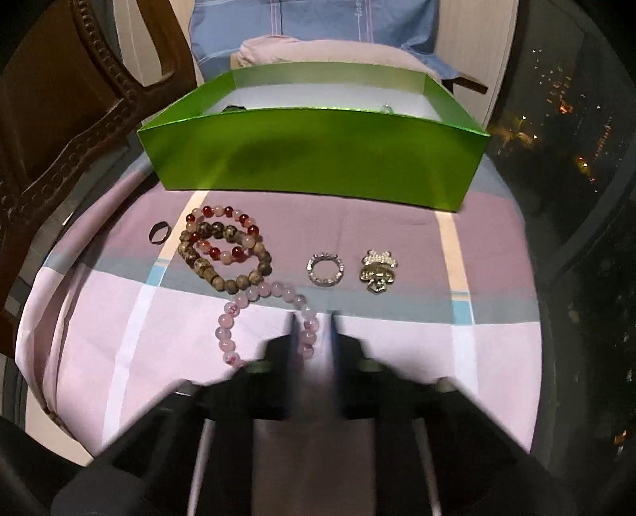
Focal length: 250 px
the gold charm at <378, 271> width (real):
21 millimeters
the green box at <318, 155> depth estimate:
156 millimeters
